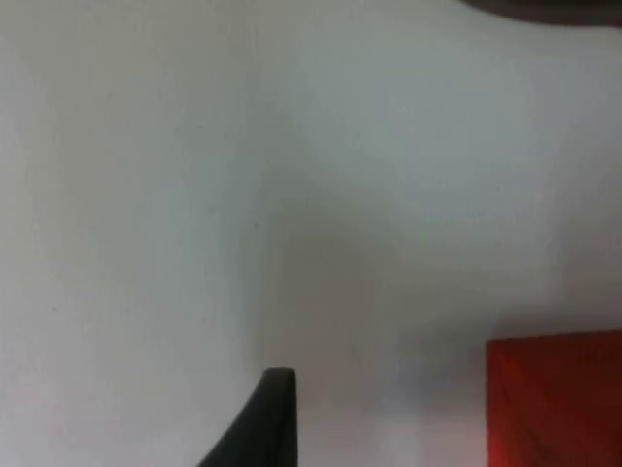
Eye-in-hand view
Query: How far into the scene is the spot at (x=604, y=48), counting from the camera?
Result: About 0.132 m.
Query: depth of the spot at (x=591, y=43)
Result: About 0.132 m.
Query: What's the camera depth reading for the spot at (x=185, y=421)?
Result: About 0.133 m.
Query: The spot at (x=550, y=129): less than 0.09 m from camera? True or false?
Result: False.
